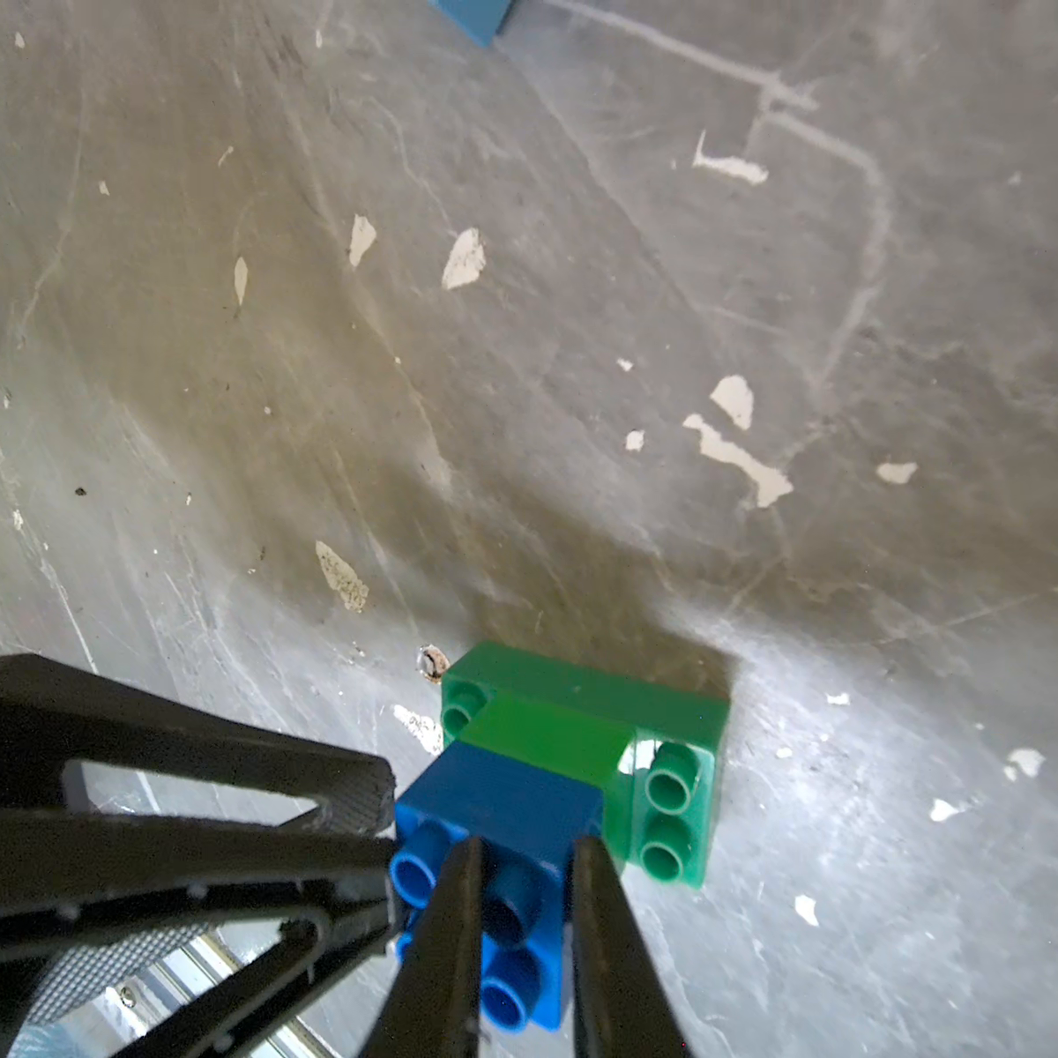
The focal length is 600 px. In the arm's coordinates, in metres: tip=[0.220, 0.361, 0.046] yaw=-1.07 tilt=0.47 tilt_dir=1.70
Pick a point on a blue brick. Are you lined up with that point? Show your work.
Blue brick: pixel (503, 804)
Going straight down, the gripper lands at: (520, 872)
Gap right in the picture: about -0.004 m
Gap up in the picture: about 0.009 m
Picture right, in the arm's axes = (cos(yaw), sin(yaw)) = (cos(-1.07), sin(-1.07)) = (0.480, -0.877)
Picture up, in the arm's axes = (-sin(yaw), cos(yaw)) = (0.877, 0.480)
Move = gap right * picture right + gap up * picture up = -0.004 * (0.480, -0.877) + 0.009 * (0.877, 0.480) = (0.006, 0.008) m
New position = tip + move = (0.220, 0.361) + (0.006, 0.008) = (0.226, 0.369) m
Length of the move = sqrt(0.006^2 + 0.008^2) = 0.010 m
Lined up (within 0.02 m)? 0.010 < 0.02, so yes
